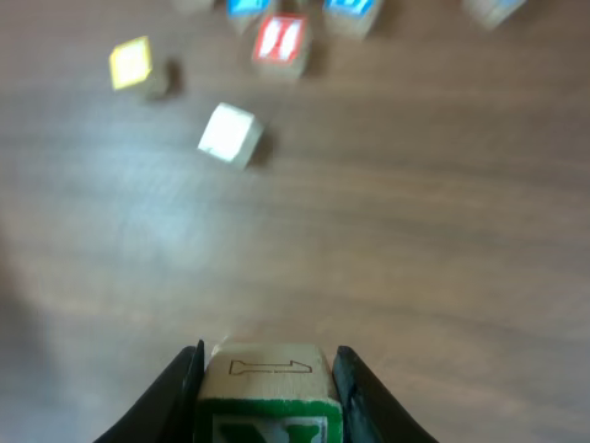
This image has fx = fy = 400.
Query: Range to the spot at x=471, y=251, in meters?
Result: 0.278 meters
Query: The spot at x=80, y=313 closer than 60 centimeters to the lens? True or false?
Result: true
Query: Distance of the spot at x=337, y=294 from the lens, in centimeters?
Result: 29.1 centimeters
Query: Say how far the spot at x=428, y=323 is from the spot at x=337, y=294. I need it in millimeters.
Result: 64 millimeters
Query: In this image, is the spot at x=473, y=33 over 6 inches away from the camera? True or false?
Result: true
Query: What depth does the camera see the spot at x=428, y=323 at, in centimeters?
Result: 28.0 centimeters
